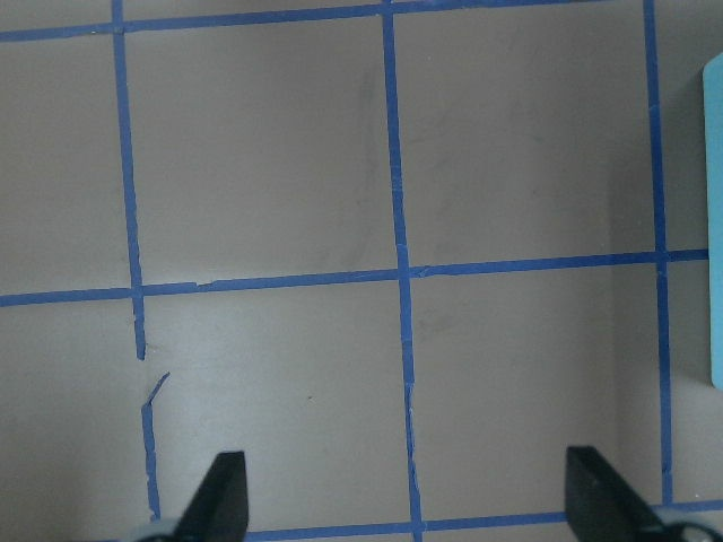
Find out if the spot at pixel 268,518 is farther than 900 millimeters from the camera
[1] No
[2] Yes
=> 1
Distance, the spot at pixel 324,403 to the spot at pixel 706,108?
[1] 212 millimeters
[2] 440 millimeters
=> 2
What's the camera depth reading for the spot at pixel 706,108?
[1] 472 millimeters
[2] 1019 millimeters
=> 1
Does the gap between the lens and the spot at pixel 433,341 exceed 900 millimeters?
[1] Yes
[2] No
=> 2
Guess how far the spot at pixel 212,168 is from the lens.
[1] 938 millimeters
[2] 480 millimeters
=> 2
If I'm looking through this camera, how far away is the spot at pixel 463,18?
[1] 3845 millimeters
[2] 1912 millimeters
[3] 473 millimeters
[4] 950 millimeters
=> 3
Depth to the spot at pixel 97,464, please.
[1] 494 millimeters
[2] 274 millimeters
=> 1
